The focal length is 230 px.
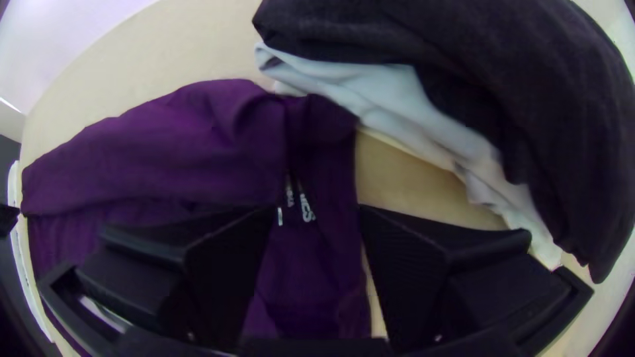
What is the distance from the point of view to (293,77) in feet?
0.404

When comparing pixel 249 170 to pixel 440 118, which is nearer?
pixel 440 118

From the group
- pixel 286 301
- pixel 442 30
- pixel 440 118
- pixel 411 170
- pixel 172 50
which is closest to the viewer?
pixel 442 30

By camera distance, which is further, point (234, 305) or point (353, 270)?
point (353, 270)

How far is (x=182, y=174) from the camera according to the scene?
0.114 m

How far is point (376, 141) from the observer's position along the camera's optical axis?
15.2cm

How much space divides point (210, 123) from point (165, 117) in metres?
0.035

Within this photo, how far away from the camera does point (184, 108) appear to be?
0.119 meters

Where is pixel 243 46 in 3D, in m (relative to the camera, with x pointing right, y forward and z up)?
(-0.065, 0.175, 0.091)

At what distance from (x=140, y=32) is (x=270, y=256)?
301 mm

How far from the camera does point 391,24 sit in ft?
0.249

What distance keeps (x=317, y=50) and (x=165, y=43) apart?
0.198 metres

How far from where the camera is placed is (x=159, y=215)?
12.3 cm

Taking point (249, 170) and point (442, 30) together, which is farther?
point (249, 170)

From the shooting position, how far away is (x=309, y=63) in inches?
4.28

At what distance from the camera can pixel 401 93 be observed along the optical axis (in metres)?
0.098

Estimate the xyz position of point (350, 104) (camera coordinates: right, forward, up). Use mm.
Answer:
(18, 122, 26)

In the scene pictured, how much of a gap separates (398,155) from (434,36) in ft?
0.311

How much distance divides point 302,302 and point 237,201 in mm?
71

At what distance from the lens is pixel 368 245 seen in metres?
0.096

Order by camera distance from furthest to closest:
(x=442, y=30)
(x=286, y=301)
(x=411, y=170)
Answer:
(x=411, y=170) > (x=286, y=301) > (x=442, y=30)

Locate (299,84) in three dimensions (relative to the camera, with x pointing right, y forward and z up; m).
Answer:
(-0.011, 0.125, 0.038)

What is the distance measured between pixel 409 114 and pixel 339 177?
5.1cm
